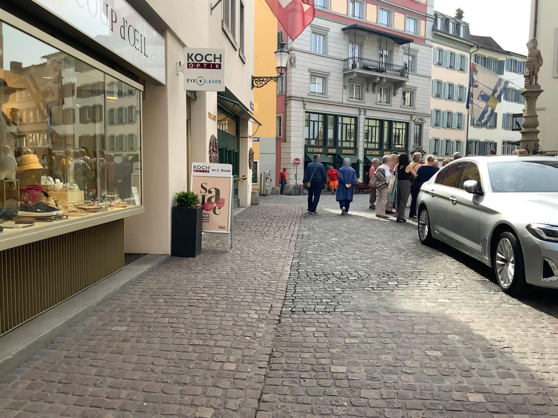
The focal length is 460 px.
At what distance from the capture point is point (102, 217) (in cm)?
422

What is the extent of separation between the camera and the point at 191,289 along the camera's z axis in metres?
4.88

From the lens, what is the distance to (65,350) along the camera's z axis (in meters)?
3.28

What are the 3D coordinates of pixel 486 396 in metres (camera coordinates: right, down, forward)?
(1.20, 1.06, 2.63)

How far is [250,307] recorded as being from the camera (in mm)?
4391

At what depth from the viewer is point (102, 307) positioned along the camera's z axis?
4223 mm

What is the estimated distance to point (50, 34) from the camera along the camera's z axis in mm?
3588

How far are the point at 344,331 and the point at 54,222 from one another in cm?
244

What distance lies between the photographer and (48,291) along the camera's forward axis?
3.77 metres

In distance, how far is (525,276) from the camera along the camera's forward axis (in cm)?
436

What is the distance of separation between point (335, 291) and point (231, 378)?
2116 millimetres

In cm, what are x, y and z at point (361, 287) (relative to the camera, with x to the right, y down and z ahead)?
(94, 84, 496)

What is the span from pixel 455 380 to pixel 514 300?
2.00m

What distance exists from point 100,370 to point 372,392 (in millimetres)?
1722

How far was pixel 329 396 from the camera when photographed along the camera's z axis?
2727 millimetres

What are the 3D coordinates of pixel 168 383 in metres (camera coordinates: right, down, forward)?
(-0.65, 1.07, 2.85)

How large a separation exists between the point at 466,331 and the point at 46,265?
11.0 feet
